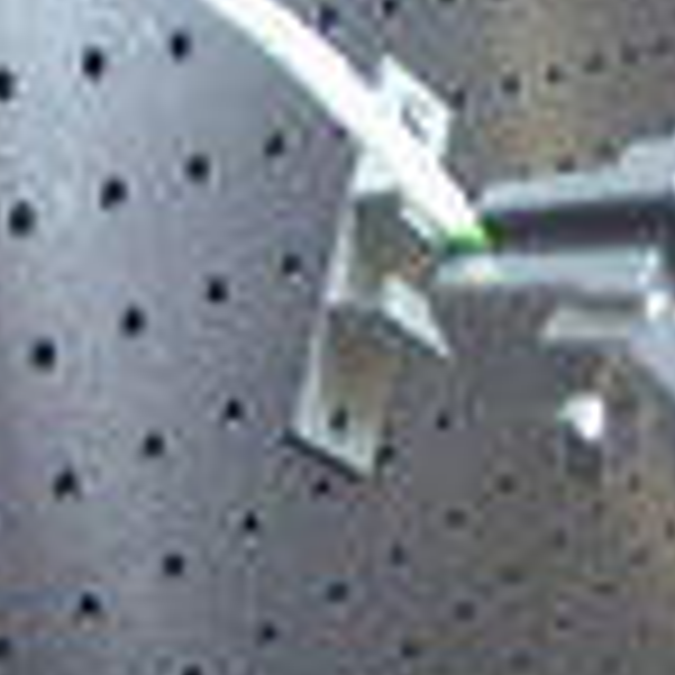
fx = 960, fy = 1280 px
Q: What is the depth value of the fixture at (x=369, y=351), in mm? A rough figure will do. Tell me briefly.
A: 279mm from the camera.
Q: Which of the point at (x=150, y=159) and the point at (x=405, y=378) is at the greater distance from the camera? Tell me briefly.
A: The point at (x=405, y=378), by depth.
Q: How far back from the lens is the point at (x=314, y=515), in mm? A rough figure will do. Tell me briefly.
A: I'd say 272mm.
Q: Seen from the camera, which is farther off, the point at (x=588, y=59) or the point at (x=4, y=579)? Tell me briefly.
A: Probably the point at (x=588, y=59).
